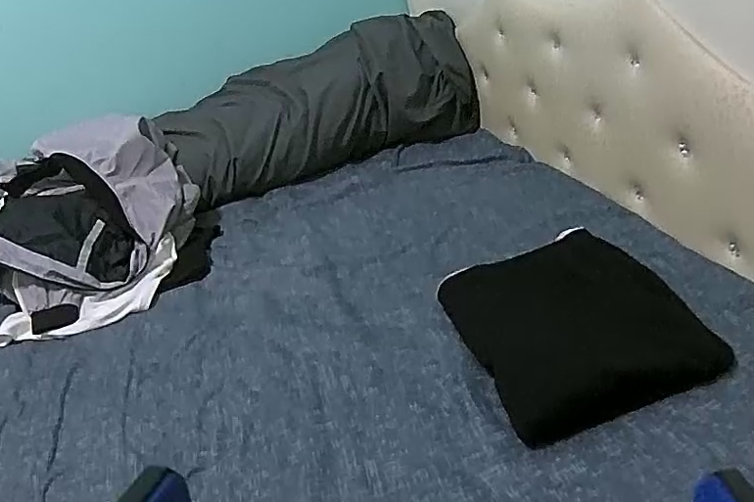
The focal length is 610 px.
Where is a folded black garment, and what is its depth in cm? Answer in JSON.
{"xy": [586, 350], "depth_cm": 56.4}
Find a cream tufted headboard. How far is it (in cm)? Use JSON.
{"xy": [688, 140], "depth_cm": 66.7}
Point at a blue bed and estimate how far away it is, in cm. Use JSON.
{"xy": [297, 414], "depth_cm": 64.2}
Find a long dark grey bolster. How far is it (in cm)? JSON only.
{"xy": [287, 130], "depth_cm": 116.2}
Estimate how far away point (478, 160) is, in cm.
110.0
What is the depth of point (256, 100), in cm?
119.9
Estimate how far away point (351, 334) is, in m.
0.750
